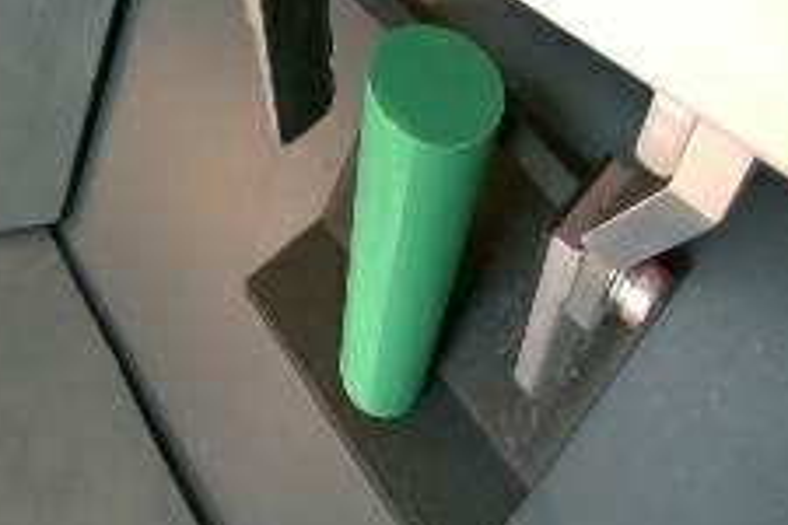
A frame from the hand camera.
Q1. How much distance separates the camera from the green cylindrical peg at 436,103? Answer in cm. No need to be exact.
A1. Looks like 12 centimeters.

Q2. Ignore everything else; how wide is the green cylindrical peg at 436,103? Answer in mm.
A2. The green cylindrical peg at 436,103: about 29 millimeters.

